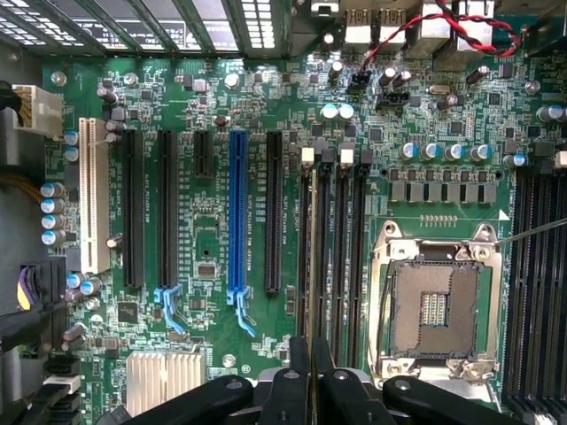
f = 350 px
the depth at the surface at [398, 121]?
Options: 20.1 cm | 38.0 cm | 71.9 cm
20.1 cm
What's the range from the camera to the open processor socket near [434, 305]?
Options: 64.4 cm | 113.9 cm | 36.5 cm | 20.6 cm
20.6 cm
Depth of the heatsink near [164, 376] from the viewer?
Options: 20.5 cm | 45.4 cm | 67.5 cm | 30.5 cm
20.5 cm
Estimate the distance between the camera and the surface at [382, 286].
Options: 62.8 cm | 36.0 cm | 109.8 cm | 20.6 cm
20.6 cm
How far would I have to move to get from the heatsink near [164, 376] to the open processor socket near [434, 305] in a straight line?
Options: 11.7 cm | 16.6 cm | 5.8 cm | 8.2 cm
16.6 cm
